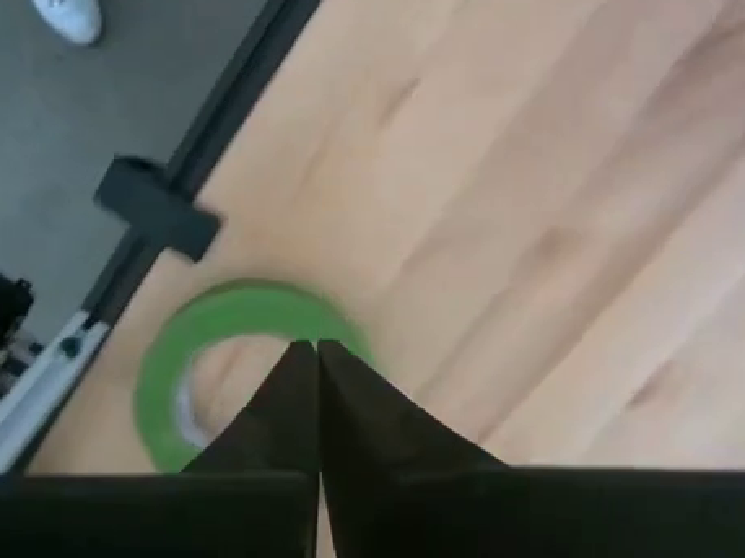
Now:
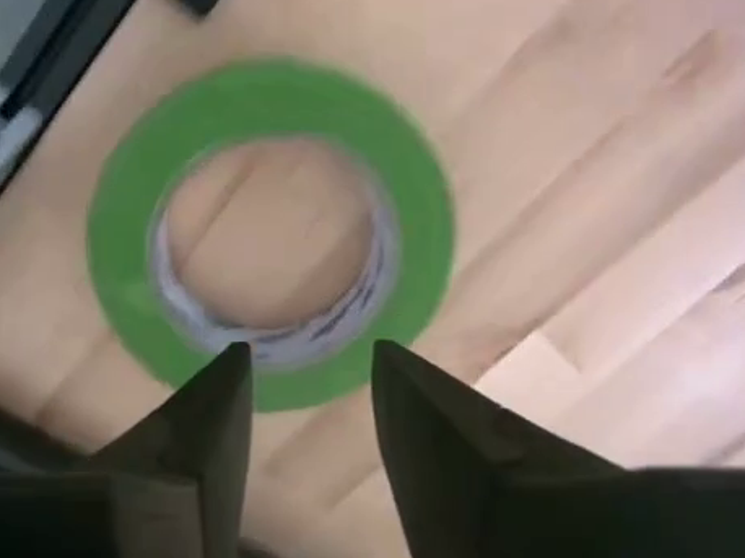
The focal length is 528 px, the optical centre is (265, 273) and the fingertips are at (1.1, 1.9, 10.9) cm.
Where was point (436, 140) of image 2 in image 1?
[365, 321]
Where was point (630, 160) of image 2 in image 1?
[516, 318]
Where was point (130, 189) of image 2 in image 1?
[159, 374]
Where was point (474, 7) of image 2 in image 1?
[372, 235]
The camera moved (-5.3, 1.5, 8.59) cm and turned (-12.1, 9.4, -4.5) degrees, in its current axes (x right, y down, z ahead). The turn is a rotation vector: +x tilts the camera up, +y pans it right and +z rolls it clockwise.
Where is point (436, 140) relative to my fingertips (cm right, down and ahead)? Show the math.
In image 1: (365, 321)
Lens distortion: small
With the camera's turn undone = (365, 321) rotated by (12.1, -9.4, 4.5) degrees = (277, 213)
Parallax in x = 277 - 436 = -159 px
Pixels from centre = 277 - 265 = 12 px
Depth = (focal length * move right - pixels from centre * move ahead) / parallax = (528 * (-5.3) - 12 * 8.59) / (-159) = (-2798.4 - 103.08) / (-159) = -2901.48 / (-159) = 18.2 cm
Right of the camera = (x - centre x) * depth / focal length = (436 - 265) * 18.2 / 528 = 5.9 cm
Down from the camera = (y - centre y) * depth / focal length = (140 - 273) * 18.2 / 528 = -4.6 cm
From the fingertips = (right, down, depth) - fingertips = (5.9, -4.6, 18.2) - (1.1, 1.9, 10.9) = (4.8, -6.5, 7.3) cm
Would closing now pinch that exact spot? no
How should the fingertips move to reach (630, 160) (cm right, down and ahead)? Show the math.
In image 1: (516, 318)
Lens distortion: small
With the camera's turn undone = (516, 318) rotated by (12.1, -9.4, 4.5) degrees = (417, 222)
Parallax in x = 417 - 630 = -213 px
Pixels from centre = 417 - 265 = 152 px
Depth = (focal length * move right - pixels from centre * move ahead) / parallax = (528 * (-5.3) - 152 * 8.59) / (-213) = (-2798.4 - 1305.68) / (-213) = -4104.08 / (-213) = 19.3 cm
Right of the camera ≈ 13.5 cm
Down from the camera ≈ -4.2 cm
From the fingertips = (right, down, depth) - fingertips = (13.5, -4.2, 19.3) - (1.1, 1.9, 10.9) = (12.4, -6.1, 8.4) cm
Would closing now pinch that exact spot? no
